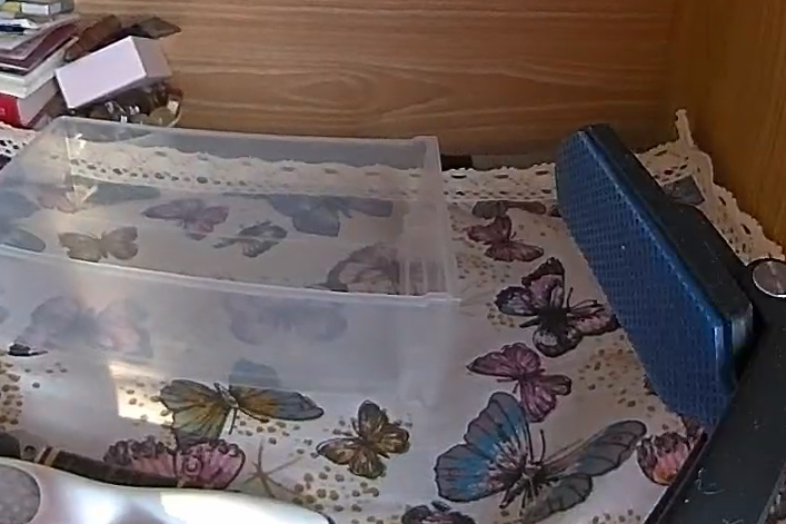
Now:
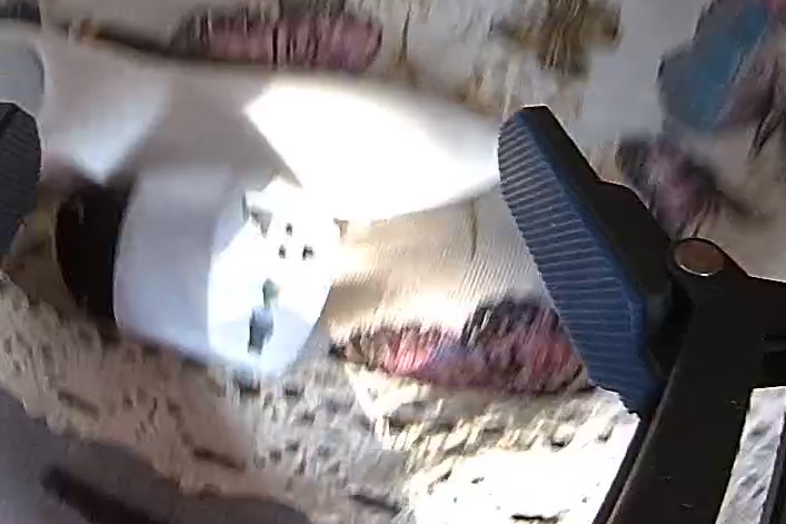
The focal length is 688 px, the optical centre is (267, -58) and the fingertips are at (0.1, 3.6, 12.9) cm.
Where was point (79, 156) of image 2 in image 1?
out of view
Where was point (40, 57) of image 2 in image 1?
[35, 479]
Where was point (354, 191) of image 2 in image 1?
out of view
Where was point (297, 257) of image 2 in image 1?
out of view
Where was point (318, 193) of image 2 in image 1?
out of view
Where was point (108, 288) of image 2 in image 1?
out of view
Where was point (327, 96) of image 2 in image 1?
[211, 500]
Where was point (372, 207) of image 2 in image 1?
out of view
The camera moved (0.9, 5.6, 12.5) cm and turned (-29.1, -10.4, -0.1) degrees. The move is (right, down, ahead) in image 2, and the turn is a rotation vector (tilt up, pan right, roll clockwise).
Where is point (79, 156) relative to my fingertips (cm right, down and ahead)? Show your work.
Match in image 1: out of view, so can't triangulate
Estimated depth ≈ 14.7 cm
Right of the camera ≈ -4.3 cm
Down from the camera ≈ 4.8 cm
Offset = (right, down, depth) - fingertips = (-4.3, 4.8, 14.7) - (0.1, 3.6, 12.9) = (-4.4, 1.2, 1.8) cm
Would closing now pinch that exact spot? maybe
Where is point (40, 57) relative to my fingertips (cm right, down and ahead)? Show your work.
Match in image 1: (35, 479)
Lens distortion: too large to triangulate
Estimated depth ≈ 15.7 cm
Right of the camera ≈ -5.4 cm
Down from the camera ≈ 2.7 cm
Offset = (right, down, depth) - fingertips = (-5.4, 2.7, 15.7) - (0.1, 3.6, 12.9) = (-5.5, -0.9, 2.8) cm
Would closing now pinch that exact spot? no
